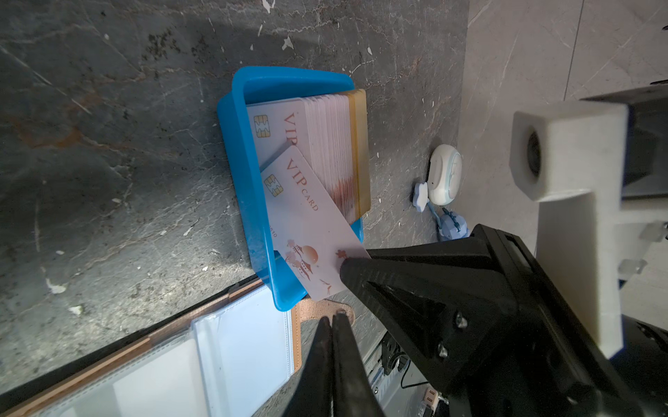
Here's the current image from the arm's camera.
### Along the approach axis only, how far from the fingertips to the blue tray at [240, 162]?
about 56mm

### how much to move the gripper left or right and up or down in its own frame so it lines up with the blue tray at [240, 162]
49mm left / 49mm up

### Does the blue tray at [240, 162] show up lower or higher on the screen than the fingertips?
higher

